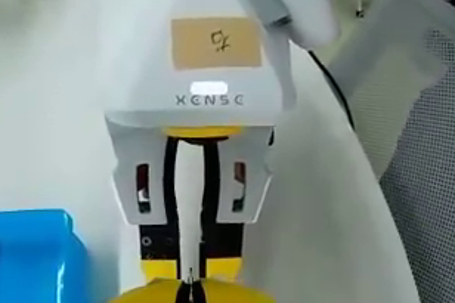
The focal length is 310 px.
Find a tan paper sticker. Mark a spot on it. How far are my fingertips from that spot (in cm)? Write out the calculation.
Where the fingertips would meet: at (196, 285), depth ≈ 11.6 cm
Tan paper sticker: at (206, 42), depth ≈ 8.4 cm
Forward = object depth - fingertip depth = 8.4 - 11.6 = -3.2 cm
Right of the fingertips ≈ 0.1 cm
Down from the fingertips ≈ -8.5 cm
Total distance = √(forward² + right² + down²) = √((-3.2)² + 0.1² + (-8.5)²) = 9.1 cm
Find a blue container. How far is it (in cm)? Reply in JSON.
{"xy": [9, 299], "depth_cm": 20.4}
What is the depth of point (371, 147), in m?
0.335
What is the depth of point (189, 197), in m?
0.265
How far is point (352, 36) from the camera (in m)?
0.318
